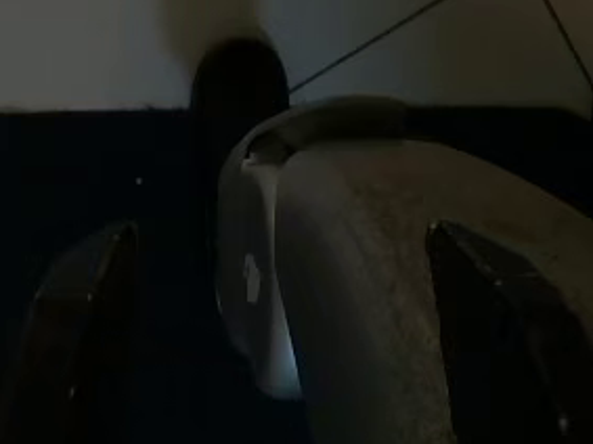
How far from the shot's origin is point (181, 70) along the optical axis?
58.9 cm

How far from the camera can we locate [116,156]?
59.7 cm

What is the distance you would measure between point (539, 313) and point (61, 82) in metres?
0.536

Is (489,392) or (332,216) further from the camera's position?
(332,216)

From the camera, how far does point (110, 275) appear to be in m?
0.093

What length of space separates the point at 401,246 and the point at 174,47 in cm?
44.3

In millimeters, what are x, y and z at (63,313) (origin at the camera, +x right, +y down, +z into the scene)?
(-23, 9, 82)

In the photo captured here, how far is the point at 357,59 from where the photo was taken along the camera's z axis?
606mm

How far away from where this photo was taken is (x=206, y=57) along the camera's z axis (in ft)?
1.932

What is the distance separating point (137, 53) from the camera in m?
0.579

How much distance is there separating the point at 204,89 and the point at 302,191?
0.391 m

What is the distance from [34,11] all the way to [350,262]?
45.7 cm

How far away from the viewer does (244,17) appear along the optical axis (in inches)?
23.03

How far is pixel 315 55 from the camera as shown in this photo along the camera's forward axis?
23.61 inches

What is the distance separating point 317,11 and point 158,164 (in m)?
0.159

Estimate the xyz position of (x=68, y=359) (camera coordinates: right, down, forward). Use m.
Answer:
(-0.021, 0.012, 0.076)

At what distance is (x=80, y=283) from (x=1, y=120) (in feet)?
1.729

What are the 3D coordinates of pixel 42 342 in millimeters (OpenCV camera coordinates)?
(-24, 11, 77)

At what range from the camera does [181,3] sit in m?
0.575
